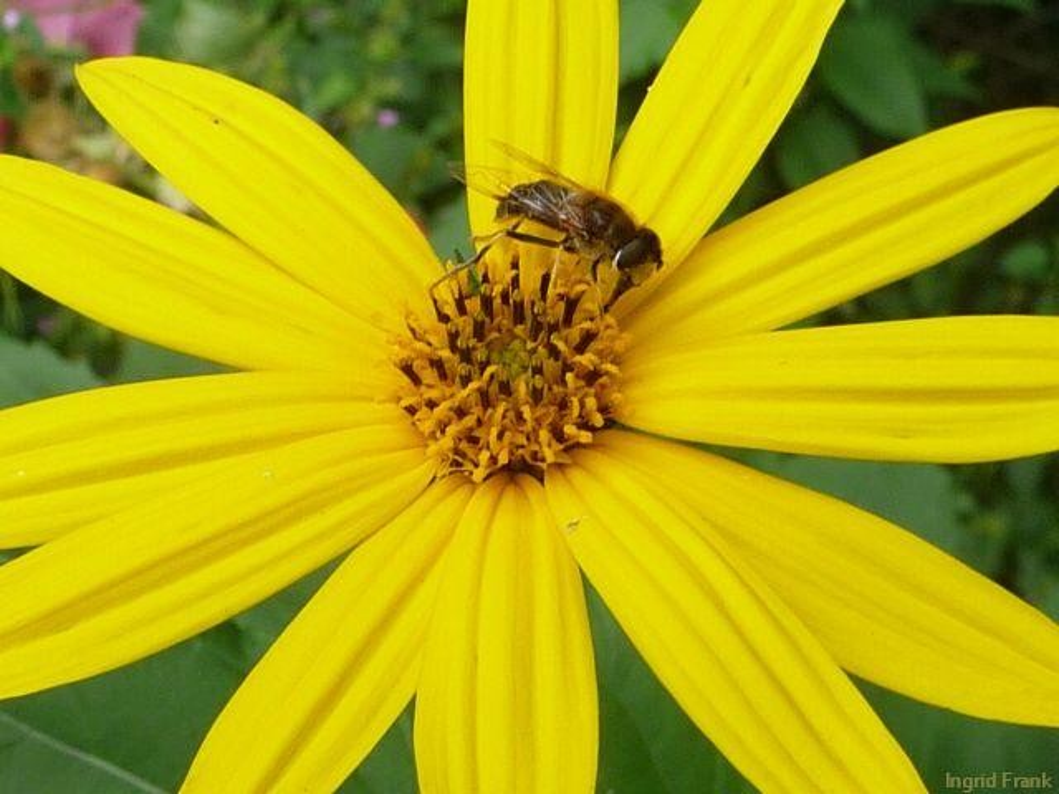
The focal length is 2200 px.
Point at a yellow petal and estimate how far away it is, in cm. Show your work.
Location: (270, 181)
Edge pixels: (95, 62), (422, 293)
Apparent span = √((422 - 95)² + (293 - 62)²) = 400 px
Real span ≈ 2.7 cm
Distance = focal length · real span / apparent span = 2200 · 2.7 / 400 = 14.8 cm
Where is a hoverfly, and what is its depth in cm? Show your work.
Location: (566, 219)
Edge pixels: (454, 166), (661, 263)
Apparent span = √((661 - 454)² + (263 - 166)²) = 229 px
Real span ≈ 1.5 cm
Distance = focal length · real span / apparent span = 2200 · 1.5 / 229 = 14.4 cm
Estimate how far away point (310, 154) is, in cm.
15.0
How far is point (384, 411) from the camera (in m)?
0.146
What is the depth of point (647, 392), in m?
0.144
